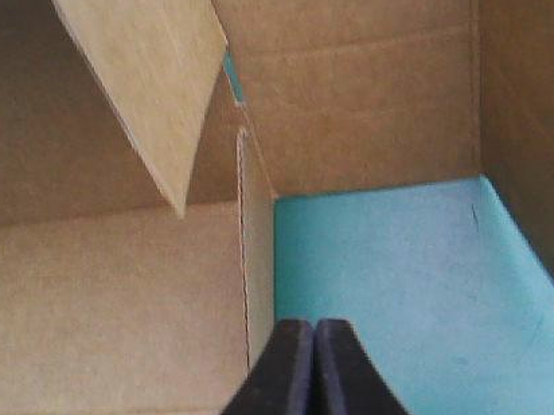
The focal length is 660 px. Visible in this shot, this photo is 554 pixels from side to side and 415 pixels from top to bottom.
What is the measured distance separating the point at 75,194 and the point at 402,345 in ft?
0.583

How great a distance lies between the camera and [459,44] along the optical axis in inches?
10.32

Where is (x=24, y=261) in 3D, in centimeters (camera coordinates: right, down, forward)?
(-13.2, 2.8, 35.7)

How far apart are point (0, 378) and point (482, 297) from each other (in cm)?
23.2

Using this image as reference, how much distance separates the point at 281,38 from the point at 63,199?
0.153 metres

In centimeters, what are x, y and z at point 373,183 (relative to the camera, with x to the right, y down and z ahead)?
(4.8, -1.2, 33.1)

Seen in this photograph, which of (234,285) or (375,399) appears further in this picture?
(234,285)

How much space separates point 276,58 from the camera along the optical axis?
0.269 m

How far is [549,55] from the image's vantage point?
206mm

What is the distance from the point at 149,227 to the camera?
347 millimetres

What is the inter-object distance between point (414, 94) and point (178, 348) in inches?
6.29

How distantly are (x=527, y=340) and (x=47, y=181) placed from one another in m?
0.236

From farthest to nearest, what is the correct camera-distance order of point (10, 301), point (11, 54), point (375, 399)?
point (10, 301), point (11, 54), point (375, 399)

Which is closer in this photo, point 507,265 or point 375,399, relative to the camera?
point 375,399

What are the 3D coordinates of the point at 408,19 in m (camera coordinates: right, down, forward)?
(0.050, -0.073, 0.253)

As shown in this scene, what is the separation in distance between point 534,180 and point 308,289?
0.376ft

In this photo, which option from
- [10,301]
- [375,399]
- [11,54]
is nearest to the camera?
[375,399]

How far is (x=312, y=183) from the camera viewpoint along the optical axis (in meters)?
0.333

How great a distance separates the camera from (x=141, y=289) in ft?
1.095

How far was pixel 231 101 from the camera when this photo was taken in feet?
0.936

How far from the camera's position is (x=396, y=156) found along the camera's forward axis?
1.037ft

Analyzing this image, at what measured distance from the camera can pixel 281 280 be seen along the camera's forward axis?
324 mm
